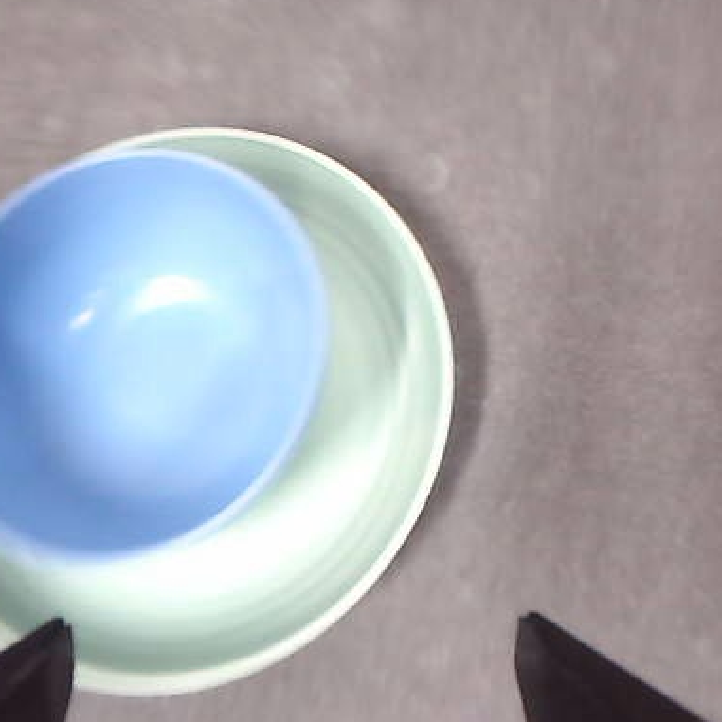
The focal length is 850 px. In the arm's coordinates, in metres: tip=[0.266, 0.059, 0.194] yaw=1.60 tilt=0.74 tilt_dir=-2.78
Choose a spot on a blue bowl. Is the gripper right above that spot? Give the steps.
Blue bowl: pixel (129, 323)
Going straight down, the gripper lands at: (439, 690)
Gap right in the picture ≈ -0.113 m
Gap up in the picture ≈ 0.138 m
Picture right, in the arm's axes = (cos(yaw), sin(yaw)) = (cos(1.60), sin(1.60)) = (-0.029, 1.000)
Picture up, in the arm's axes = (-sin(yaw), cos(yaw)) = (-1.000, -0.029)
Move = gap right * picture right + gap up * picture up = -0.113 * (-0.029, 1.000) + 0.138 * (-1.000, -0.029) = (-0.135, -0.117) m
New position = tip + move = (0.266, 0.059) + (-0.135, -0.117) = (0.131, -0.058) m
Length of the move = sqrt((-0.135)^2 + (-0.117)^2) = 0.179 m
Lined up (within 0.02 m)? 0.179 >= 0.02, so no
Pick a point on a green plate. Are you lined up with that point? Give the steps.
Green plate: pixel (192, 616)
Going straight down, the gripper lands at: (439, 690)
Gap right in the picture ≈ -0.084 m
Gap up in the picture ≈ 0.024 m
Picture right, in the arm's axes = (cos(yaw), sin(yaw)) = (cos(1.60), sin(1.60)) = (-0.029, 1.000)
Picture up, in the arm's axes = (-sin(yaw), cos(yaw)) = (-1.000, -0.029)
Move = gap right * picture right + gap up * picture up = -0.084 * (-0.029, 1.000) + 0.024 * (-1.000, -0.029) = (-0.022, -0.085) m
New position = tip + move = (0.266, 0.059) + (-0.022, -0.085) = (0.244, -0.026) m
Length of the move = sqrt((-0.022)^2 + (-0.085)^2) = 0.088 m
Lined up (within 0.02 m)? 0.088 >= 0.02, so no
